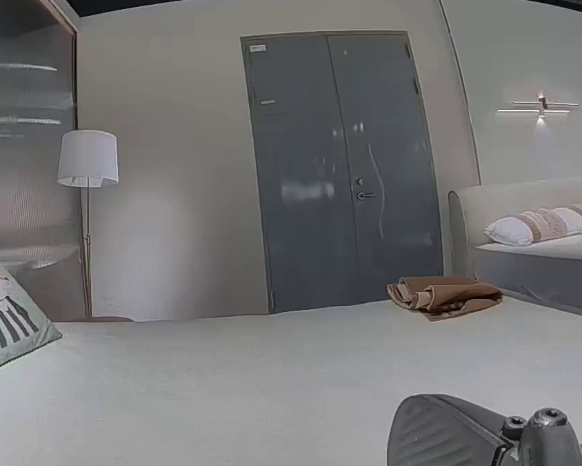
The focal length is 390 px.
Q: Judging from the image, how far is the point at (401, 386) from the point at (419, 273)? Use feet.
A: It's about 8.6 feet.
Q: Estimate the camera's range to the point at (419, 273). Use feet.
A: Maybe 10.3 feet.
Q: Which one is more in the foreground, the point at (304, 21) or the point at (61, 15)?
A: The point at (61, 15) is closest.
Q: In three-dimensional space, how far apart are the point at (314, 50) and the point at (167, 138)? Use feet.
A: I get 4.5 feet.
Q: Is the point at (407, 235) in excess of 18 feet from the lens?
A: No.
